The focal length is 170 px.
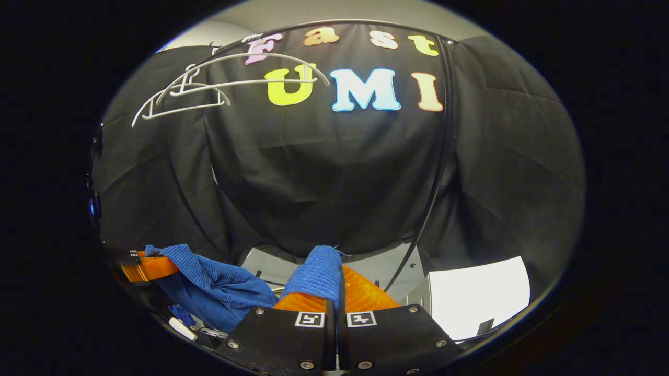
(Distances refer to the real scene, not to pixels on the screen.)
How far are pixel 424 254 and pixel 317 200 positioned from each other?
89.7 centimetres

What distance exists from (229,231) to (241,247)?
0.207 metres

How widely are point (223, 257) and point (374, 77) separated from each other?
1550 millimetres

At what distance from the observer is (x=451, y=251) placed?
86.8 cm

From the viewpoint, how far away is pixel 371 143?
0.791m

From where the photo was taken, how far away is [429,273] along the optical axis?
41.9 centimetres

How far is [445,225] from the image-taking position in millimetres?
966

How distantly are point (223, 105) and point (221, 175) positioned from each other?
20.24 inches

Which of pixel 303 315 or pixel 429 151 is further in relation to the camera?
pixel 429 151

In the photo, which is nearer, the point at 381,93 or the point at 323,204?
the point at 381,93

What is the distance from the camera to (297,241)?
3.559 ft

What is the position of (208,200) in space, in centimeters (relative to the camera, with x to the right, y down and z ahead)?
(-79.6, 6.0, 81.5)

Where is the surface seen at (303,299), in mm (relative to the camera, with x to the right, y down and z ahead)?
(-20, 75, 81)

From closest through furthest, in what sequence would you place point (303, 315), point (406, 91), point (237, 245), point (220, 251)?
point (303, 315) < point (406, 91) < point (220, 251) < point (237, 245)

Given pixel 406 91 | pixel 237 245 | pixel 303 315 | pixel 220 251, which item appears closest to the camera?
pixel 303 315

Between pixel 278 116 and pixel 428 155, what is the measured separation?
856mm

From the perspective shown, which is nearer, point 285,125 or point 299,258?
point 285,125

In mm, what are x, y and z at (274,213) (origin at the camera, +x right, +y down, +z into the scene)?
(-389, 150, 990)

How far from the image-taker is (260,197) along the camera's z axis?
939mm

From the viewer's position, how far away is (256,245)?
3.971ft

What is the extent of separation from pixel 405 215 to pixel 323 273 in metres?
0.981

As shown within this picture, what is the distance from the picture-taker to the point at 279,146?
2.668 feet

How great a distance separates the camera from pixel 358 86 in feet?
2.243
